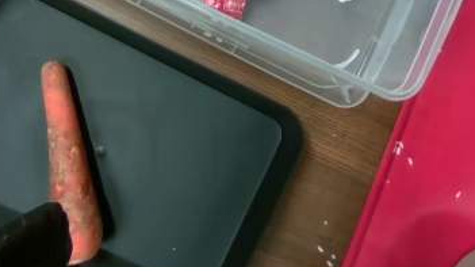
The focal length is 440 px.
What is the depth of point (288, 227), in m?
0.36
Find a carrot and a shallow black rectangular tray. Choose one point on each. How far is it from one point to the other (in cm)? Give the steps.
Carrot: at (73, 193), depth ≈ 30.8 cm
Shallow black rectangular tray: at (196, 141), depth ≈ 35.3 cm
Gap in the image plane ≈ 8.3 cm
Depth gap = 35.3 − 30.8 = 4.5 cm
Total distance = √(gap in the image plane² + depth gap²) = √(8.3² + 4.5²) = 9.4 cm
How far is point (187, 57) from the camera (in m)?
0.36
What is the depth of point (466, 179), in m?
0.39
